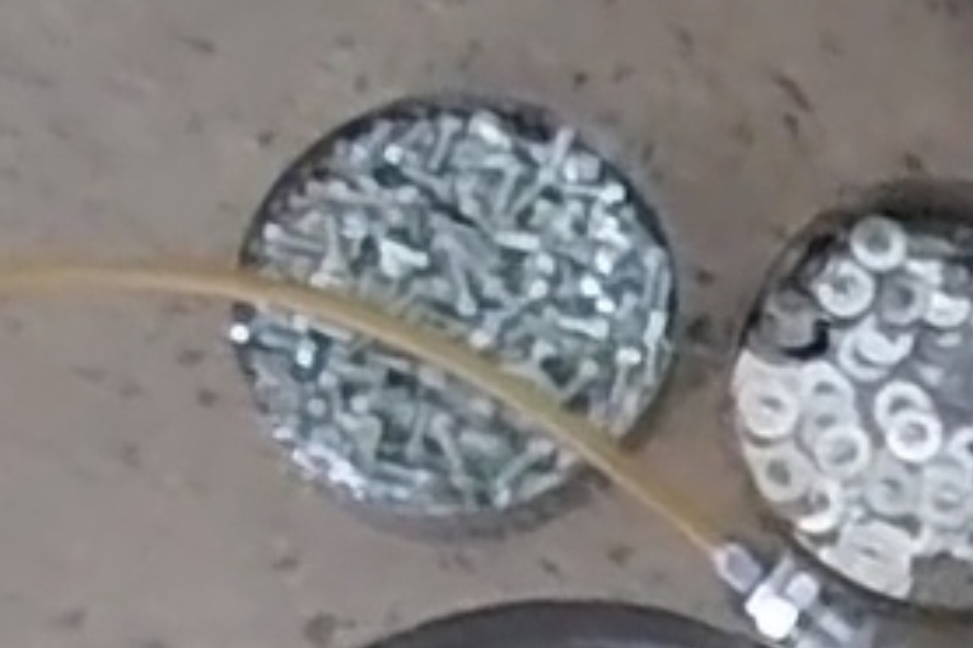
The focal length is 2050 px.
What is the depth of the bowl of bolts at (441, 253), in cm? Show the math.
Endpoints: (229, 321), (679, 321)
Real size: about 14.0 cm
Size in pixels = 679 - 229 = 450 px
Depth = focal length * real size / size in pixels = 2050 * 14.0 / 450 = 63.8 cm
